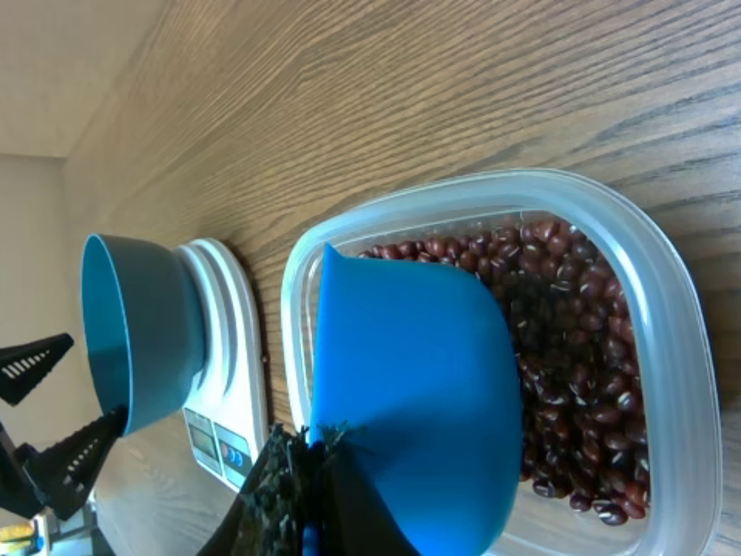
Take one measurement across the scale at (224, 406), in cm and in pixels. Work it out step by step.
Actual span ≈ 21.5 cm
Opposite edges: (211, 240), (231, 486)
Span in pixels = sqrt((231 - 211)^2 + (486 - 240)^2) = 247 px
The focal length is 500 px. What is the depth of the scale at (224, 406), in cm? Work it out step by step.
Depth = focal length * actual span / span in pixels = 500 * 21.5 / 247 = 43.5 cm
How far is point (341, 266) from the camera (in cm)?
13.5
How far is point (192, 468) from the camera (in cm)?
55.8
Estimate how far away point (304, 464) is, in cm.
7.7
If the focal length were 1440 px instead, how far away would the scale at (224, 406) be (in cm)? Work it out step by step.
Depth = focal length * actual span / span in pixels = 1440 * 21.5 / 247 = 125.3 cm
